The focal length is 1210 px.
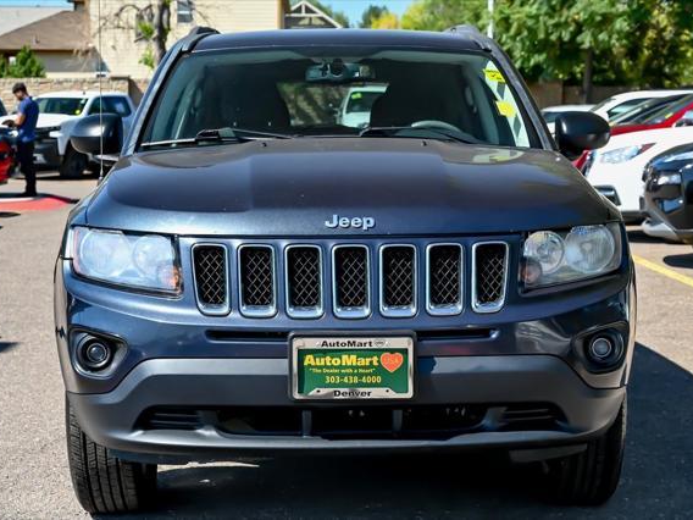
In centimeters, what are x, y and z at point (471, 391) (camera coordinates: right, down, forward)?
(37, 38, 353)

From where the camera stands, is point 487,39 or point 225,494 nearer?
point 225,494

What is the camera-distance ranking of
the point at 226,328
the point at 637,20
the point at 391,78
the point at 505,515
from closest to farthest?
the point at 226,328, the point at 505,515, the point at 391,78, the point at 637,20

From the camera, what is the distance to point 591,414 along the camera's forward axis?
3.70m

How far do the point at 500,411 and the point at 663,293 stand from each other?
582 centimetres

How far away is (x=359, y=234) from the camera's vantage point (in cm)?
356

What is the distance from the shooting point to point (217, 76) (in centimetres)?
519

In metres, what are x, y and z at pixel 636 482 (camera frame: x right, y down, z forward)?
(1.09, 0.84, 4.54)

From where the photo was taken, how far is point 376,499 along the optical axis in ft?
14.3

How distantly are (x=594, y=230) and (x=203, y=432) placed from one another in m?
1.37

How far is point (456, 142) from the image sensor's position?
4763mm

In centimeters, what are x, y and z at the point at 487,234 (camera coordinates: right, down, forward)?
(42, -8, 362)

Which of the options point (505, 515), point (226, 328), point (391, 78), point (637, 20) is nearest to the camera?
point (226, 328)

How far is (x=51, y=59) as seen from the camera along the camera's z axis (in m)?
65.5

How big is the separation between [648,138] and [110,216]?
959 cm

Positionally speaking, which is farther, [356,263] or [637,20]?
[637,20]

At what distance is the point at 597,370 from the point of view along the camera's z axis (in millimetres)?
3678

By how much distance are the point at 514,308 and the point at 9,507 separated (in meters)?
1.98

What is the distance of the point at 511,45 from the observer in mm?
35039

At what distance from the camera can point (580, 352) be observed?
363 cm

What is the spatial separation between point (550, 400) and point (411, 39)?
2297 mm

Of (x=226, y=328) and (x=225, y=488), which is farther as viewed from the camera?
(x=225, y=488)

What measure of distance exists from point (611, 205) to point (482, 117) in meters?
1.23
